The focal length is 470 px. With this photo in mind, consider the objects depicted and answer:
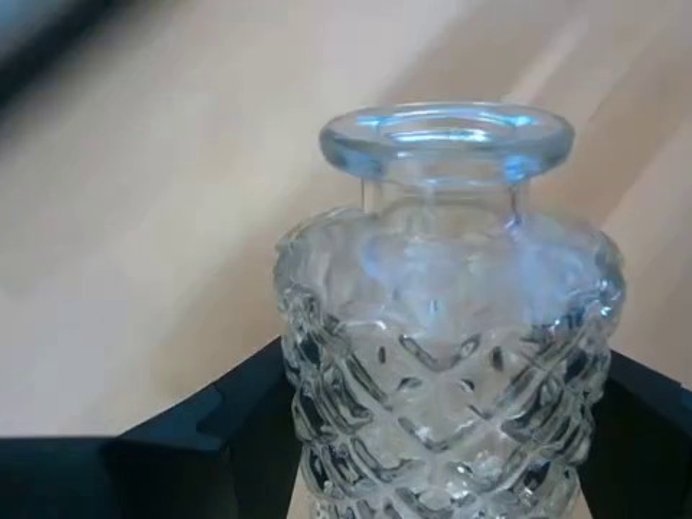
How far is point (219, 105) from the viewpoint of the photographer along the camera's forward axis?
20.8 centimetres

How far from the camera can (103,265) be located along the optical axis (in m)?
0.20

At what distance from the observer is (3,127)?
193 mm

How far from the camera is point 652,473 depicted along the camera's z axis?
0.06m

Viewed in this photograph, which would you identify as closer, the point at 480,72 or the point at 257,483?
the point at 257,483

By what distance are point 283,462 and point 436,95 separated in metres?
0.19

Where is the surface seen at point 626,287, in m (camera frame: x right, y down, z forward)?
(0.159, 0.016, 0.250)

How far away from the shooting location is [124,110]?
201 millimetres

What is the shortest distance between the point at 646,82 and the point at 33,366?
332 mm

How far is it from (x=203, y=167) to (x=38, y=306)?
0.282 ft

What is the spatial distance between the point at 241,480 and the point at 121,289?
162 millimetres

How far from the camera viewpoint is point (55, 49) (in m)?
0.20

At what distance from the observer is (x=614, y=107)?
0.807 feet

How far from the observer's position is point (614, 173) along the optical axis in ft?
0.81

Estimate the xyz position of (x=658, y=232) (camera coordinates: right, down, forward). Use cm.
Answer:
(18.0, -1.5, 25.3)

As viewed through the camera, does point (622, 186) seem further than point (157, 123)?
Yes
